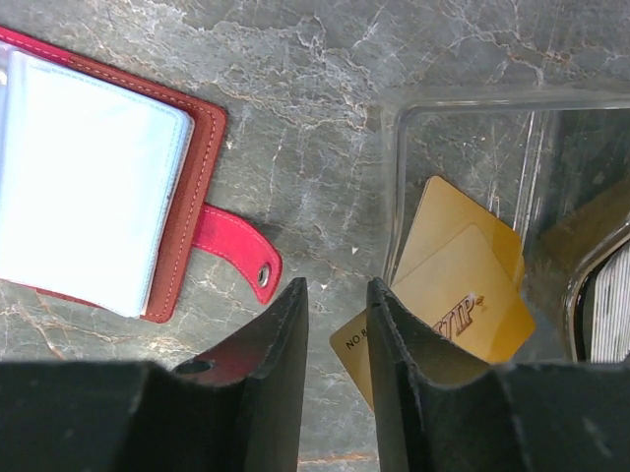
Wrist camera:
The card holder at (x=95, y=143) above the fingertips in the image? yes
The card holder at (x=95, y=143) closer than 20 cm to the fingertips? yes
